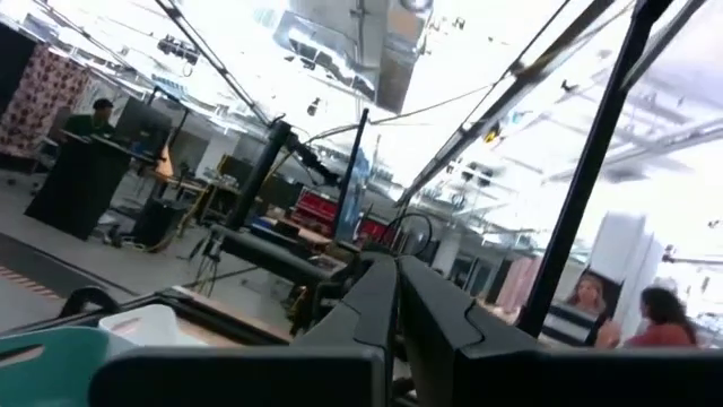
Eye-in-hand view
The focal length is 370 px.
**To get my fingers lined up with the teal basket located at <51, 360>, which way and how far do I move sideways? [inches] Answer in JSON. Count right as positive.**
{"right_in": -13.1}

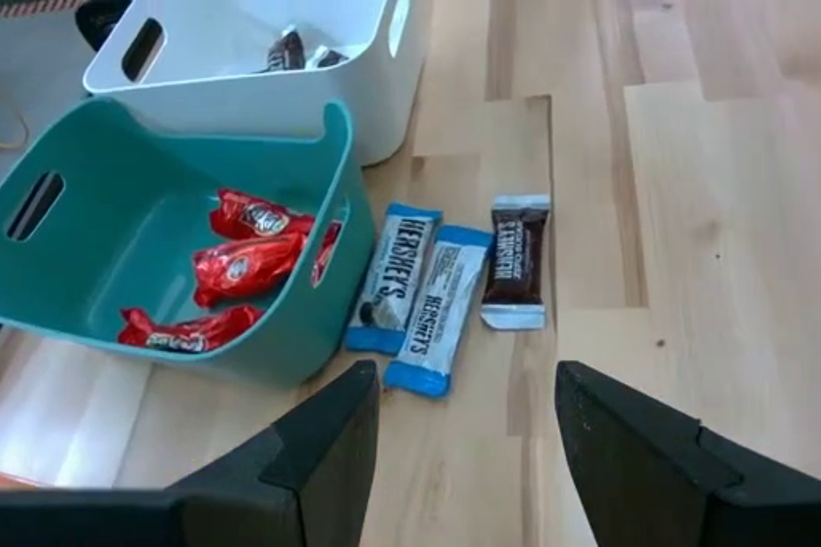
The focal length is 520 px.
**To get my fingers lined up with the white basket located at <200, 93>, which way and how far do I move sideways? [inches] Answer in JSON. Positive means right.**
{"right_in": -5.3}

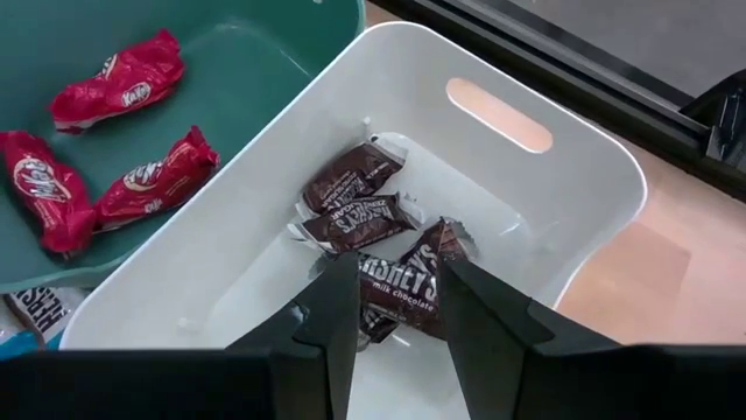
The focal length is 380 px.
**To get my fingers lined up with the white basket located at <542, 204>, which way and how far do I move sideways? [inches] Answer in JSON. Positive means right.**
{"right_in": 3.1}

